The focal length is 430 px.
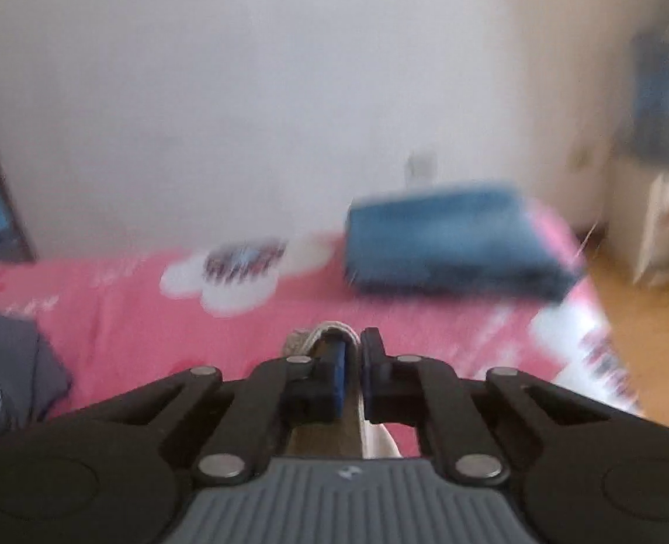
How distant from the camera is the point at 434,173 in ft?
4.098

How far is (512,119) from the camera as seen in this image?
1.116 meters

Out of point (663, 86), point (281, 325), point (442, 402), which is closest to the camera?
point (442, 402)

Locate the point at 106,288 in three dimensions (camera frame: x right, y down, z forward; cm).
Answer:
(-36.7, 3.2, 63.7)

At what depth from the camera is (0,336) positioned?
40.6 cm

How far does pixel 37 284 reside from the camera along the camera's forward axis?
0.706 meters

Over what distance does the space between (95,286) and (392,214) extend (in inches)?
19.57

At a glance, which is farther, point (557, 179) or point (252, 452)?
point (557, 179)

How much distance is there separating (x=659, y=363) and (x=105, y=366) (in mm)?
1108

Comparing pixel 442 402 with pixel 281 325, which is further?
pixel 281 325

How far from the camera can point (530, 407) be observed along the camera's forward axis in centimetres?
7.5

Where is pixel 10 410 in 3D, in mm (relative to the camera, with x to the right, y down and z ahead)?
(-328, 146, 337)

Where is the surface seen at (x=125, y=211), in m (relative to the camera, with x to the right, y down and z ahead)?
(-0.798, -0.221, 1.523)

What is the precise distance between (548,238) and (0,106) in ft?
6.786

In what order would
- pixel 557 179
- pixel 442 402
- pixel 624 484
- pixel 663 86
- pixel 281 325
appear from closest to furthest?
1. pixel 624 484
2. pixel 442 402
3. pixel 281 325
4. pixel 663 86
5. pixel 557 179

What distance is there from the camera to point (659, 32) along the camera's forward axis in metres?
0.749

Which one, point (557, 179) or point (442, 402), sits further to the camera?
point (557, 179)

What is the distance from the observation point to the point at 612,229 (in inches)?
46.21

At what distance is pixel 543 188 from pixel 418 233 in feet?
2.997

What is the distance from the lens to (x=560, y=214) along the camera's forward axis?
1.231 m

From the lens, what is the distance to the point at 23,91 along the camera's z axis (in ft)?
4.395

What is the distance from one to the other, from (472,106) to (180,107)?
0.905 meters

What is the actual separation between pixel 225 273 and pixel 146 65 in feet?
3.297
